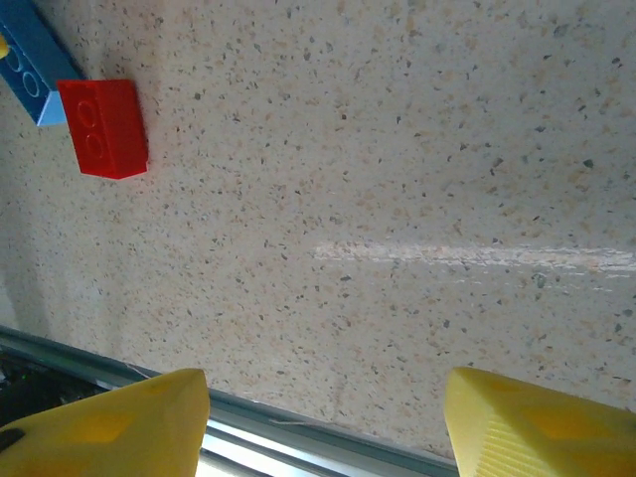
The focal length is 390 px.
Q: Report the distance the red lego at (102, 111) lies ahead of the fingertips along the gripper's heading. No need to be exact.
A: about 13 centimetres
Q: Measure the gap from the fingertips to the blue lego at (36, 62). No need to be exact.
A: about 22 centimetres
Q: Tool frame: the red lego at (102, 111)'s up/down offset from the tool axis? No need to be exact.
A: up 5 centimetres
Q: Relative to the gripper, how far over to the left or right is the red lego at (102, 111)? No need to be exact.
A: left 11 centimetres
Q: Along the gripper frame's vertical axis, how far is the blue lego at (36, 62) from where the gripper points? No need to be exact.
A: up 7 centimetres
